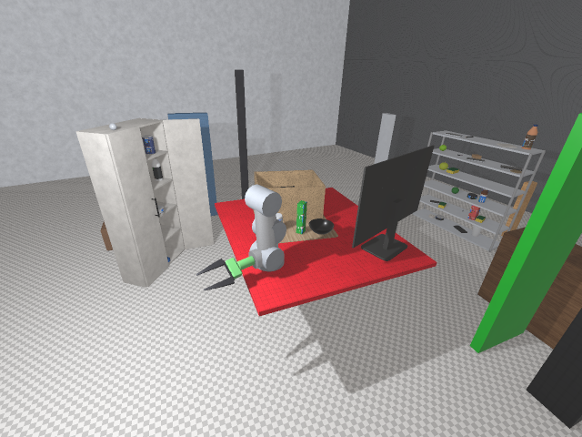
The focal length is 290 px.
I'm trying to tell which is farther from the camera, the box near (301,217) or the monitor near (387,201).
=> The box
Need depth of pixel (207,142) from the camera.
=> 2.75 m
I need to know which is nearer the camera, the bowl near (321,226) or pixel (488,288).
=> The bowl near (321,226)
